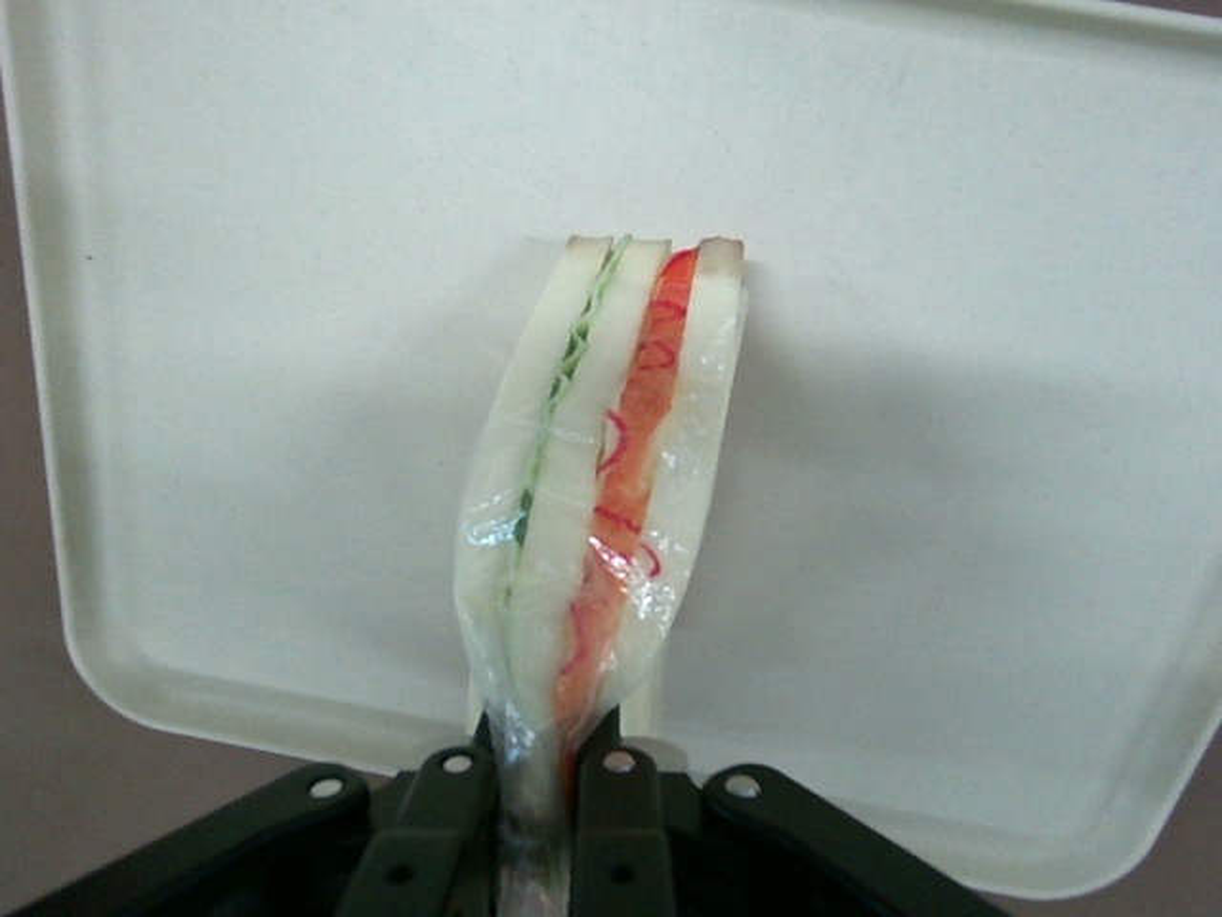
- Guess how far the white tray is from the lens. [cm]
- roughly 23.4 centimeters
